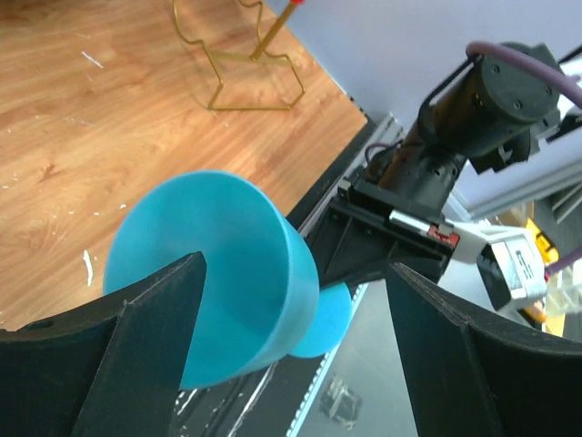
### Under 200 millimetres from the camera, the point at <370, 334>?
No

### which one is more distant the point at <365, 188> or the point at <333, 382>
The point at <333, 382>, by depth.

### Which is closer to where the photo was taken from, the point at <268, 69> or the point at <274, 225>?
The point at <274, 225>, it seems.

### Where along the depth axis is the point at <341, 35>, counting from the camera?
The camera is 710 millimetres from the point at <341, 35>.

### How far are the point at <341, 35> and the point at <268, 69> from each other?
It's about 221 millimetres.

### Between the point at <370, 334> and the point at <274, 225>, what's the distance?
My estimate is 387 millimetres.

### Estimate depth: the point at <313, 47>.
Roughly 753 millimetres.

